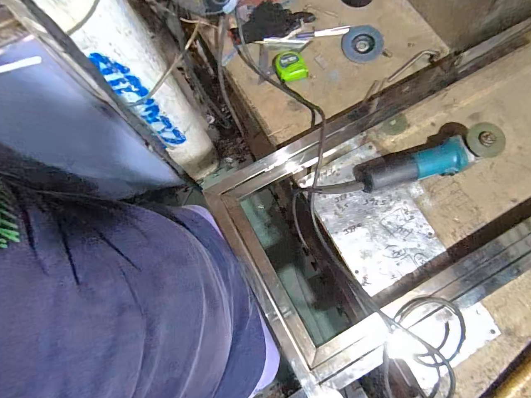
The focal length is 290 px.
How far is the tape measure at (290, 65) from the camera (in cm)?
67.8
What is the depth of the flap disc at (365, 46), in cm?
70.6
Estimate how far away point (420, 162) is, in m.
0.562
